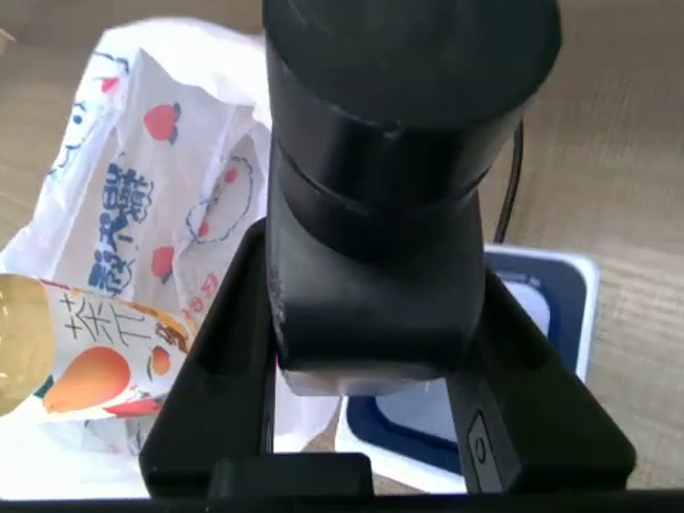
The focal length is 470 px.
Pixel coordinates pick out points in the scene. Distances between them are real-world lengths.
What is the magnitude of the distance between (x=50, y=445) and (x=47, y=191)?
162 millimetres

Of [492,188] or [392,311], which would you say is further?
[492,188]

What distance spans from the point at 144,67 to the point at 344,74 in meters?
0.29

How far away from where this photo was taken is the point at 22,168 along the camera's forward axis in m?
0.49

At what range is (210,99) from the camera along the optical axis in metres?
0.34

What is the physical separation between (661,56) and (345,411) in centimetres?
25.8

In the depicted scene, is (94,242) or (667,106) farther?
(94,242)

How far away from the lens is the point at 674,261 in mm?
233

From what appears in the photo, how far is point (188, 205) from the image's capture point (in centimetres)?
34.8

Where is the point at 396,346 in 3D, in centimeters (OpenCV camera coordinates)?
(0.9, 1.5, 7.8)

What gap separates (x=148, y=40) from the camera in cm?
27.8

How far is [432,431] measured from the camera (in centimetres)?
19.4

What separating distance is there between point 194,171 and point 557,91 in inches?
9.83

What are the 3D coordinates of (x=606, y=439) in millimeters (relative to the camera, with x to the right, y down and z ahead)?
(40, 28, 73)

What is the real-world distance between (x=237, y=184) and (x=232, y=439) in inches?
11.71

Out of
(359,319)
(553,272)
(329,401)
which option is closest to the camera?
(359,319)

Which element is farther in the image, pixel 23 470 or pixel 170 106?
pixel 170 106

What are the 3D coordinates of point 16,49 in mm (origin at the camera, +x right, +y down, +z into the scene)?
(-434, -277, 591)

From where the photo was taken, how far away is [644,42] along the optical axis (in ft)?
0.91

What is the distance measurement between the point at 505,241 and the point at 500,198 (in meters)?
0.03

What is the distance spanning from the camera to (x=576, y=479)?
0.229ft

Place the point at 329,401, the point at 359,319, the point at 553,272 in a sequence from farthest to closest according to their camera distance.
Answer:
the point at 329,401 → the point at 553,272 → the point at 359,319

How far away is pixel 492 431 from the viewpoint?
0.263ft
